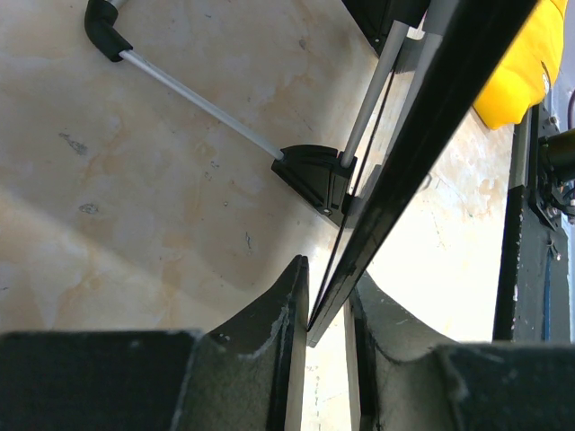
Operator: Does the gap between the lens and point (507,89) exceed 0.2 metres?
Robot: yes
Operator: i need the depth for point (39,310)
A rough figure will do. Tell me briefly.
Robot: Maybe 0.14 metres.
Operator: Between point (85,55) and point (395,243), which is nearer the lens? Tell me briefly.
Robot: The closer one is point (85,55).
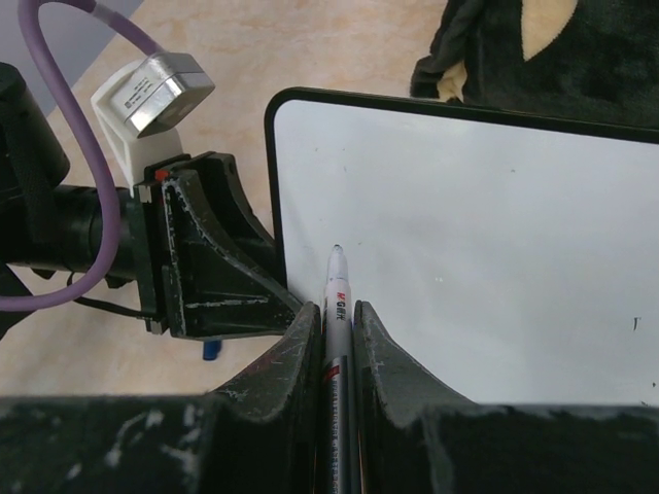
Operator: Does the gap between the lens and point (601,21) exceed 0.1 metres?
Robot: yes
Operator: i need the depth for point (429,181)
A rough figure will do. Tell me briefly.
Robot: Maybe 0.21 metres.
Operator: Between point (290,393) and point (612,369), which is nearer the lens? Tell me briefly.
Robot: The closer one is point (290,393).
